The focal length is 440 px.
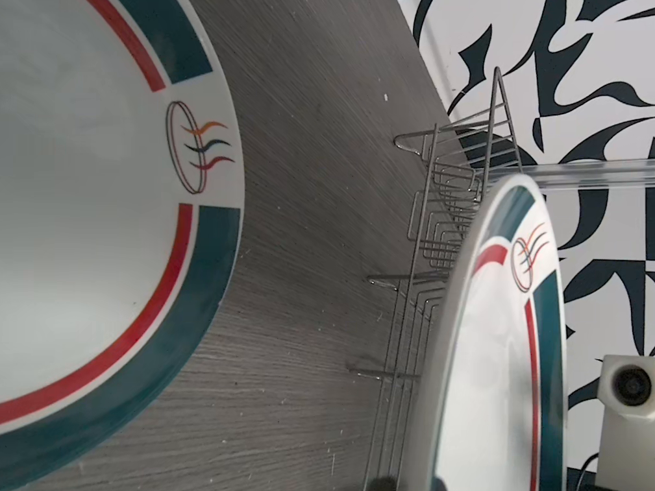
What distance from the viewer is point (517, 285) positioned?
17.6cm

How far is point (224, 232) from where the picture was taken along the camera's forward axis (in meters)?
0.24

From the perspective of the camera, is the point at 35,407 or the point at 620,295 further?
the point at 620,295

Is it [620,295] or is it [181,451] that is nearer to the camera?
[181,451]

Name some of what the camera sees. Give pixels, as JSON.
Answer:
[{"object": "raised teal-banded plate", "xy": [485, 391]}, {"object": "dish rack", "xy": [438, 222]}]

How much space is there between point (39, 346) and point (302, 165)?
0.633 ft

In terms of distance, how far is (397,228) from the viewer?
48.0 centimetres

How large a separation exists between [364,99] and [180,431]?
11.68 inches

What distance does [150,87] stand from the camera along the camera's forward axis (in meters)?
0.22

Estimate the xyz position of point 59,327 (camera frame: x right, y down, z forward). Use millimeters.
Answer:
(-102, 30, 192)

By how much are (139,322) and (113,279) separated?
0.82 inches

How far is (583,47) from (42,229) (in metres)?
0.59

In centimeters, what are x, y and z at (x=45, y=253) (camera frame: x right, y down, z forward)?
(-10.8, 0.3, 19.3)

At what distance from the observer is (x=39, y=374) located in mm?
183

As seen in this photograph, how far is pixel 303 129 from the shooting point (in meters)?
0.33

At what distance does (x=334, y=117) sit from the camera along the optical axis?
367 millimetres

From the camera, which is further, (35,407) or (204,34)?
(204,34)

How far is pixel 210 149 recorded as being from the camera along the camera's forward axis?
24.2 cm
